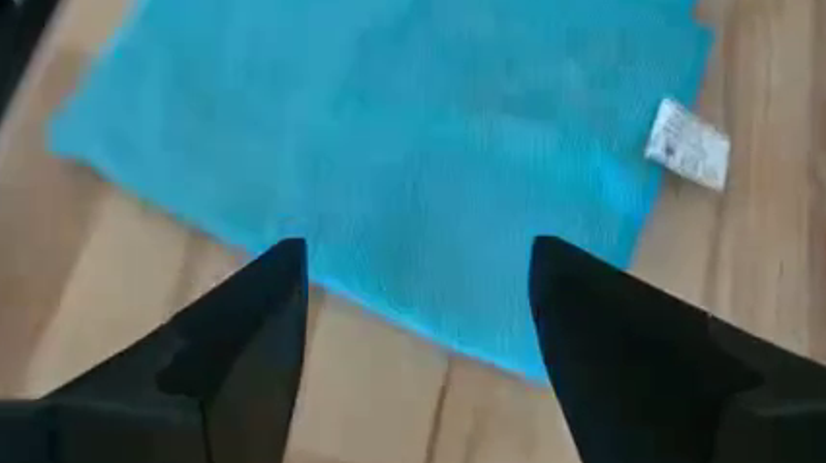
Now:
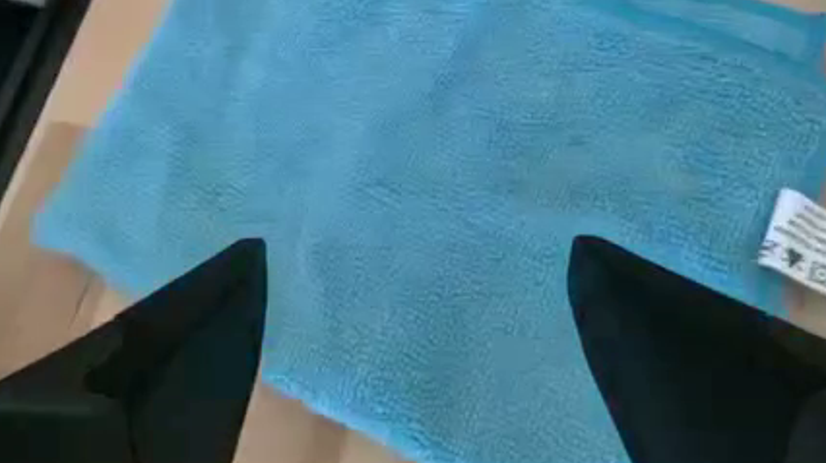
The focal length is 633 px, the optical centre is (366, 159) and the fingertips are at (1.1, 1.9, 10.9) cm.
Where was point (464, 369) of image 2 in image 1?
[421, 240]
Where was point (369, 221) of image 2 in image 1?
[345, 128]
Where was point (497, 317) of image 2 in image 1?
[449, 200]
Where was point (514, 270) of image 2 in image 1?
[462, 163]
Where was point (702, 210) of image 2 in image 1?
[605, 116]
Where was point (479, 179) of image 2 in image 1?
[434, 93]
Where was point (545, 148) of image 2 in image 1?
[487, 69]
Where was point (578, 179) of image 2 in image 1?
[512, 93]
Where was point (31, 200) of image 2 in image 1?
[42, 114]
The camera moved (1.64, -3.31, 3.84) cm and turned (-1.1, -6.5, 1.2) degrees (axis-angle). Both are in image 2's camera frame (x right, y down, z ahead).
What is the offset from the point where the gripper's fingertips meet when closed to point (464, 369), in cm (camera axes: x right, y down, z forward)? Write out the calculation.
Match in image 1: (421, 240)
Lens distortion: small
With the camera's turn undone = (421, 240) rotated by (1.1, 6.5, -1.2) degrees = (496, 227)
Disparity in y = 227 − 369 = -142 px
Pixels from centre = 227 − 159 = 68 px
Depth = (focal length × move down − pixels from centre × move ahead) ÷ disparity = (633 × (-3.31) − 68 × 3.84) ÷ (-142) = (-2095.23 − 261.12) ÷ (-142) = -2356.35 ÷ (-142) = 16.6 cm
Right of the camera = (x − centre x) × depth ÷ focal length = (464 − 366) × 16.6 ÷ 633 = 2.6 cm
Down from the camera = (y − centre y) × depth ÷ focal length = (369 − 159) × 16.6 ÷ 633 = 5.5 cm
From the fingertips = (right, down, depth) − fingertips = (2.6, 5.5, 16.6) − (1.1, 1.9, 10.9) = (1.5, 3.6, 5.7) cm
Between the fingers? no
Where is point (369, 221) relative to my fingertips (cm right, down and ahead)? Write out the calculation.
Match in image 1: (345, 128)
Lens distortion: small
With the camera's turn undone = (345, 128) rotated by (1.1, 6.5, -1.2) degrees = (416, 115)
Disparity in y = 115 − 221 = -106 px
Pixels from centre = 115 − 159 = -44 px
Depth = (focal length × move down − pixels from centre × move ahead) ÷ disparity = (633 × (-3.31) − (-44) × 3.84) ÷ (-106) = (-2095.23 − (-168.96)) ÷ (-106) = -1926.27 ÷ (-106) = 18.2 cm
Right of the camera = (x − centre x) × depth ÷ focal length = (369 − 366) × 18.2 ÷ 633 = 0.1 cm
Down from the camera = (y − centre y) × depth ÷ focal length = (221 − 159) × 18.2 ÷ 633 = 1.8 cm
From the fingertips = (right, down, depth) − fingertips = (0.1, 1.8, 18.2) − (1.1, 1.9, 10.9) = (-1.0, -0.1, 7.3) cm
Between the fingers? no
